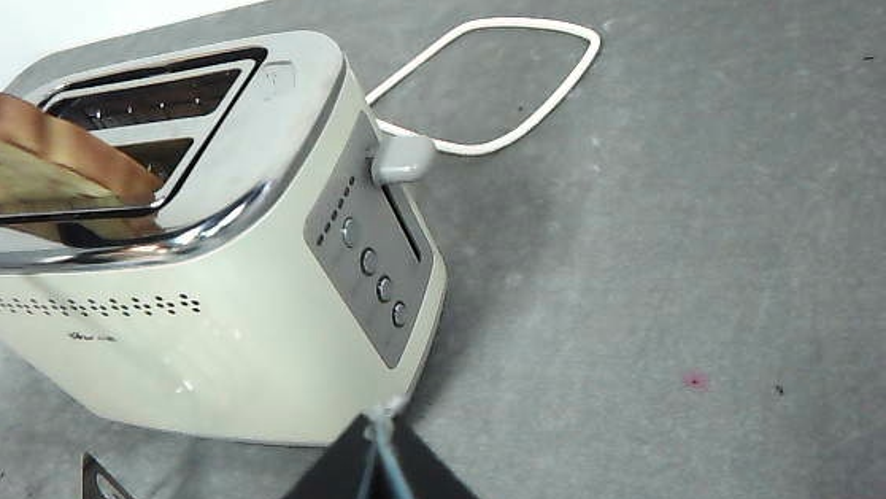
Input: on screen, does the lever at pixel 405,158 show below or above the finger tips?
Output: above
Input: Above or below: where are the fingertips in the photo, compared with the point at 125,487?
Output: above
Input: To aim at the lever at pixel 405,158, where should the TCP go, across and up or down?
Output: right by 0.008 m, then up by 0.008 m
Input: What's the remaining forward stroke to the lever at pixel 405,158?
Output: ~0.219 m
